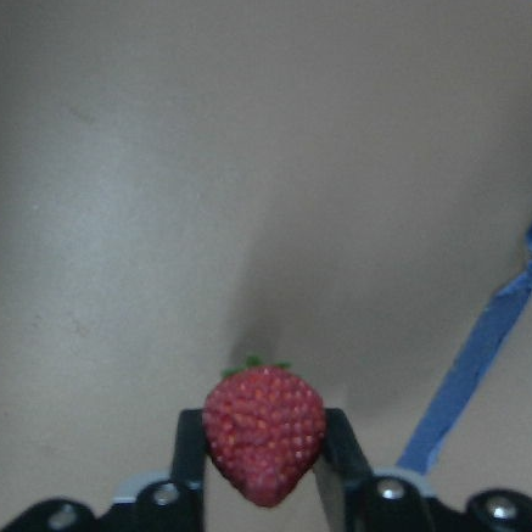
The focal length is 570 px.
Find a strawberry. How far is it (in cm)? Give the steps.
Position in the image: (263, 416)
Edges: (219, 383), (306, 470)
Span in the image = √((306 − 219)² + (470 − 383)²) = 123 px
True span ≈ 2.9 cm
Depth = focal length × true span ÷ span in the image = 570 × 2.9 ÷ 123 = 13.4 cm
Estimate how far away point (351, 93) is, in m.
0.144
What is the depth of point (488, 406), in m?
0.164
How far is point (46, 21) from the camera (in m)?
0.146
